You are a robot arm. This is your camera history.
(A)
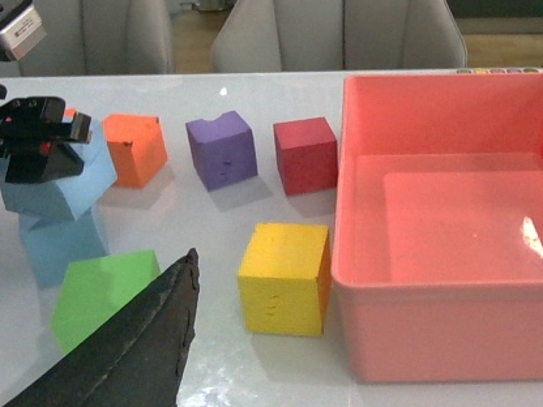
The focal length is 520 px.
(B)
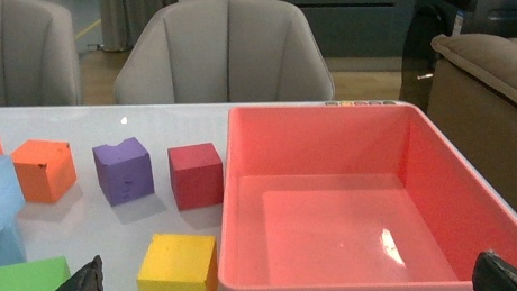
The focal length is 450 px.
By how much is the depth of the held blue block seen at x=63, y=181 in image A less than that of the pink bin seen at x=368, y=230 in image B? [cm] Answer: 13.1 cm
